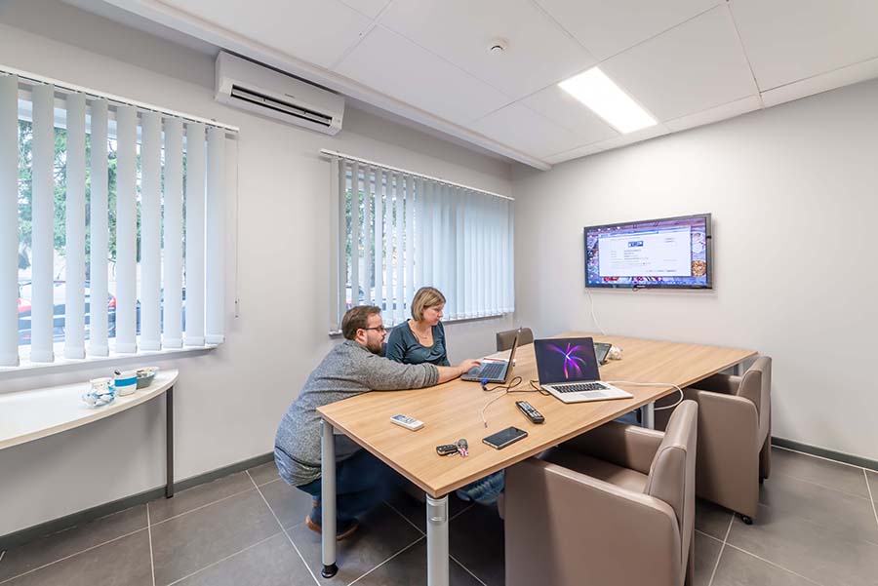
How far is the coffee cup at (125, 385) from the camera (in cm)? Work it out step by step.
Edge pixels: (125, 371), (125, 395)
Physical size parallel to the image plane ~ 12.9 cm
Apparent size = 395 - 371 = 24 px
Focal length ~ 350 px
Depth = focal length * physical size / apparent size = 350 * 12.9 / 24 = 188.1 cm
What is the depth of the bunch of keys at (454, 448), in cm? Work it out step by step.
Edge pixels: (436, 448), (468, 448)
Physical size parallel to the image plane ~ 11.1 cm
Apparent size = 468 - 436 = 32 px
Depth = focal length * physical size / apparent size = 350 * 11.1 / 32 = 121.4 cm
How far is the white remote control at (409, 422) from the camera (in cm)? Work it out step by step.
Edge pixels: (390, 417), (423, 427)
Physical size parallel to the image plane ~ 13.8 cm
Apparent size = sqrt((423 - 390)**2 + (427 - 417)**2) = 34 px
Depth = focal length * physical size / apparent size = 350 * 13.8 / 34 = 142.1 cm
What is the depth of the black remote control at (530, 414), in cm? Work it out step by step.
Edge pixels: (518, 400), (542, 423)
Physical size parallel to the image plane ~ 14.3 cm
Apparent size = sqrt((542 - 518)**2 + (423 - 400)**2) = 33 px
Depth = focal length * physical size / apparent size = 350 * 14.3 / 33 = 151.7 cm
